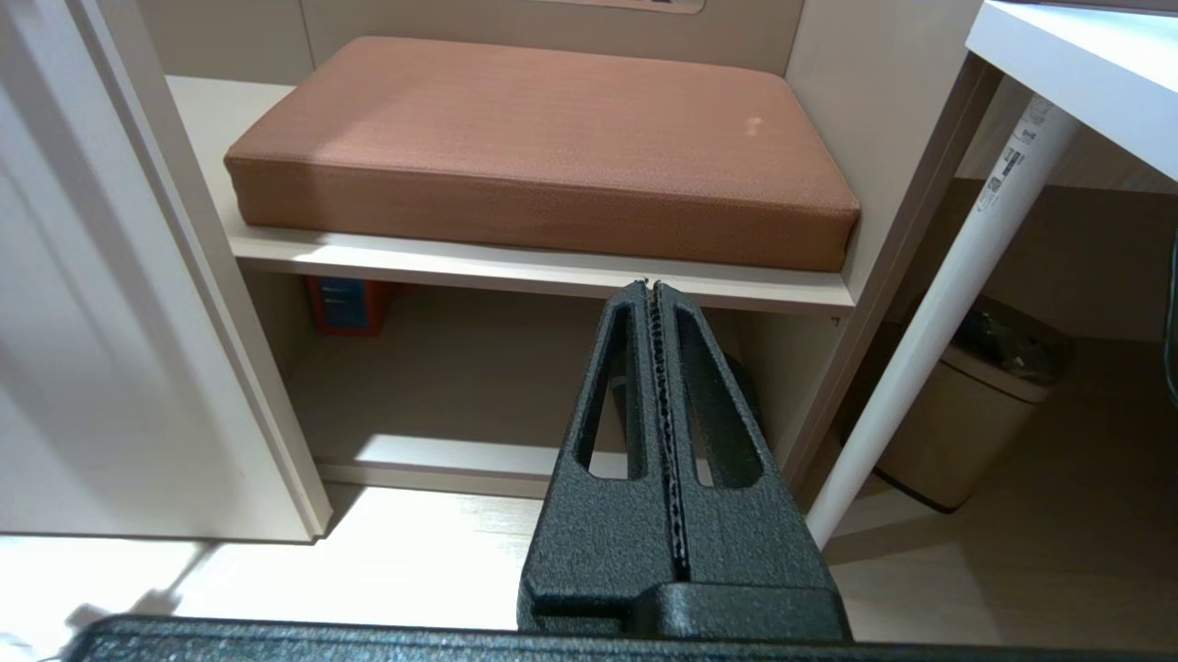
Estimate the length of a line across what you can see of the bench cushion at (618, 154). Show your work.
Actual size ≈ 67.6 cm
Endpoints: (252, 125), (839, 173)
Size in the image = √((839 - 252)² + (173 - 125)²) = 589 px
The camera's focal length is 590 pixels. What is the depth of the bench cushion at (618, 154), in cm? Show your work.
Depth = focal length × actual size / size in the image = 590 × 67.6 / 589 = 67.7 cm
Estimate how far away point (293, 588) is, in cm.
79.7
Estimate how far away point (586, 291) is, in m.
0.654
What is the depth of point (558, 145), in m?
0.677
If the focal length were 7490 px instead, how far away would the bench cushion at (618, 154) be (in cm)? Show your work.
Depth = focal length × actual size / size in the image = 7490 × 67.6 / 589 = 859.6 cm
